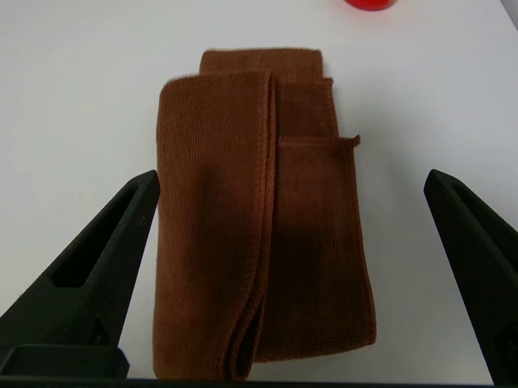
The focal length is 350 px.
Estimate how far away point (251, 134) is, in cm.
17.4
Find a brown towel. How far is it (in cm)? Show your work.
Location: (220, 105)
Opposite edges: (256, 50), (265, 361)
Apparent span = sqrt((265 - 256)^2 + (361 - 50)^2) = 311 px
Real span ≈ 17.4 cm
Depth = focal length * real span / apparent span = 350 * 17.4 / 311 = 19.6 cm
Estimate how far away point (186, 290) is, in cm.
16.2
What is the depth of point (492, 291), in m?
0.080
